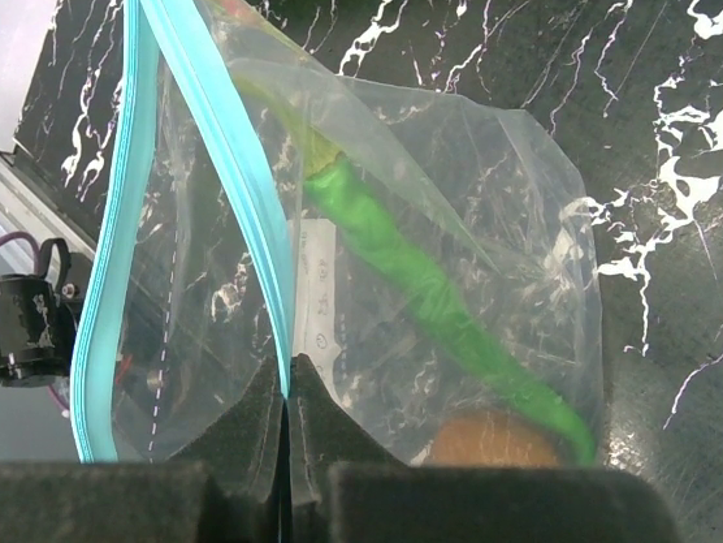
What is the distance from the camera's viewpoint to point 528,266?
348mm

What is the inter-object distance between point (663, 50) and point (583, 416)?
201 millimetres

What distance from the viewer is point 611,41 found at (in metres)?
0.33

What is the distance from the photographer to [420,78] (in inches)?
15.01

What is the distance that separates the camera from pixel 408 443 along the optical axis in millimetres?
371

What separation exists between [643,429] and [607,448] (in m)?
0.02

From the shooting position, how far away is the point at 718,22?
0.31 m

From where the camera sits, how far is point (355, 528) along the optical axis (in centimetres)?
3.2

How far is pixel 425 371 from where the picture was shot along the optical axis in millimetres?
374

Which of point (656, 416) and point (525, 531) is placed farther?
point (656, 416)

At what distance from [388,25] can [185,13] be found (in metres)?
0.29

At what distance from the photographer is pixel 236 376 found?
0.45 m

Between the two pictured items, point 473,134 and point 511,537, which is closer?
point 511,537

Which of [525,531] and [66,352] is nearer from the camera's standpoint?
[525,531]

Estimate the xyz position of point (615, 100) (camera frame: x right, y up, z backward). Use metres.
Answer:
(0.137, 0.093, -0.328)

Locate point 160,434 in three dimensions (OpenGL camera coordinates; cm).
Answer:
(-18.0, -14.5, -48.1)

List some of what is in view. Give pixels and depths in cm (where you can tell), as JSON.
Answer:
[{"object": "long green vegetable", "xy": [405, 285]}, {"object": "light blue zipper", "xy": [262, 194], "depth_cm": 12.1}]

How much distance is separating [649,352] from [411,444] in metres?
0.15
